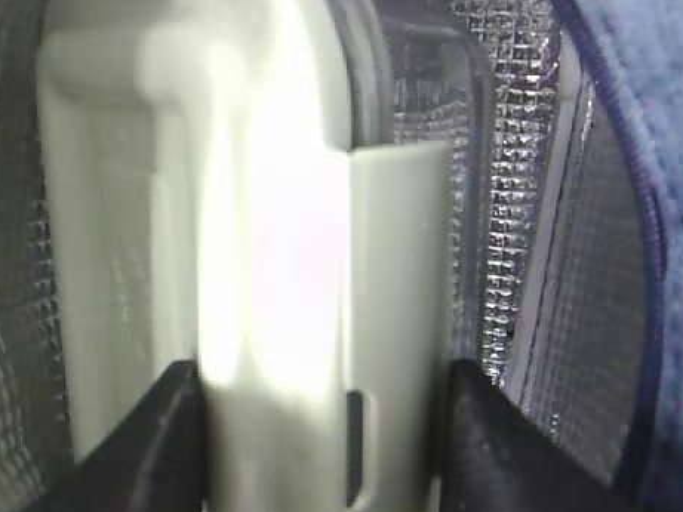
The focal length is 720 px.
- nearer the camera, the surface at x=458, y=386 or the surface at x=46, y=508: surface at x=46, y=508
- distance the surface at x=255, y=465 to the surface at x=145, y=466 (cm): 1.6
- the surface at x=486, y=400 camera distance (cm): 10.0
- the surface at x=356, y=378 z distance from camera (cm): 8.8
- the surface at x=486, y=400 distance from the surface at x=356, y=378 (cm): 2.3
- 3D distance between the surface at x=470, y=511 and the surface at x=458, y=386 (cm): 1.8
